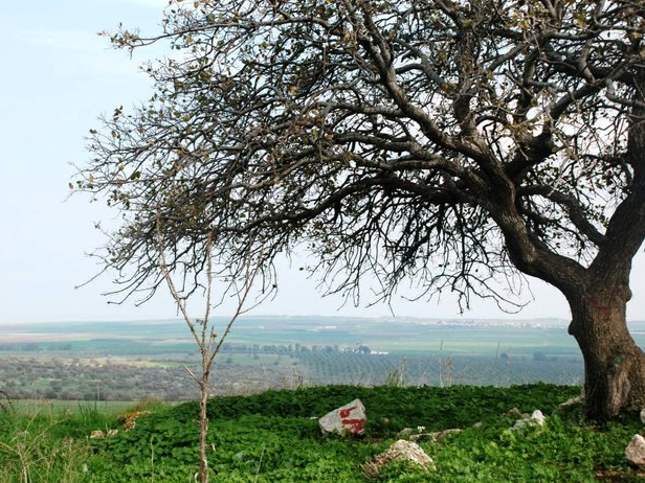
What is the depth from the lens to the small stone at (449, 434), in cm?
939.8
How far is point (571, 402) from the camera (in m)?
10.33
